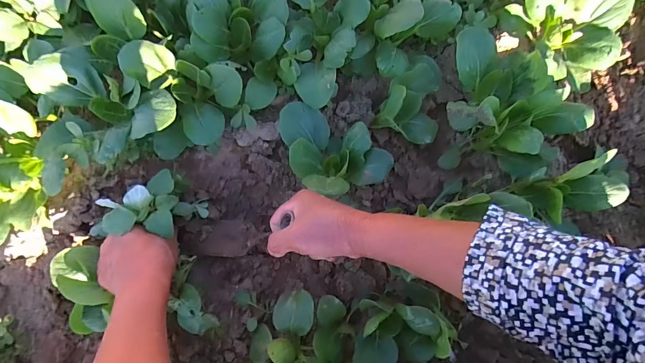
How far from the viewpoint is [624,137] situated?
0.524 m

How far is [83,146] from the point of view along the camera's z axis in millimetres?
421

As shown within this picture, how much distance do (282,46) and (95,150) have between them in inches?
10.04

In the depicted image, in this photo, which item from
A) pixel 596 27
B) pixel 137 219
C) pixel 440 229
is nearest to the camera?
pixel 440 229

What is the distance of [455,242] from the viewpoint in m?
0.307

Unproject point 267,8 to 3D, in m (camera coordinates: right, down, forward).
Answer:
(-0.069, -0.217, 0.445)

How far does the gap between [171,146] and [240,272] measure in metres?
0.192

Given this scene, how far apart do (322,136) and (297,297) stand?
0.206 metres

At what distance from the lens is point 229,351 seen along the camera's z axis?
1.586 ft

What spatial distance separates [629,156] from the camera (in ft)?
1.698

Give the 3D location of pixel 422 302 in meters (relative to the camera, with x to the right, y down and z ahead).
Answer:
(0.131, 0.158, 0.462)

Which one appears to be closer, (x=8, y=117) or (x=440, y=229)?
(x=440, y=229)

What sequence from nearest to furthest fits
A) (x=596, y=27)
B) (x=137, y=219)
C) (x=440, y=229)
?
(x=440, y=229), (x=137, y=219), (x=596, y=27)

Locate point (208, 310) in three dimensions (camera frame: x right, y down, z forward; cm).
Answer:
(-15.6, 17.6, 48.4)

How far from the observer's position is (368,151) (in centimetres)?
44.0

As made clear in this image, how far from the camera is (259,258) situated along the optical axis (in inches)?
19.70

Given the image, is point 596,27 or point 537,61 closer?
point 537,61

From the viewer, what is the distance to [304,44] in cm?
44.7

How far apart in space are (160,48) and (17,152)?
241 millimetres

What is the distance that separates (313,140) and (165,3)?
0.843 feet

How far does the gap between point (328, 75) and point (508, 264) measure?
29.3cm

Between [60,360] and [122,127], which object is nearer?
[122,127]

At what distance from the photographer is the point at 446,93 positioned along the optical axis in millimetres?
527
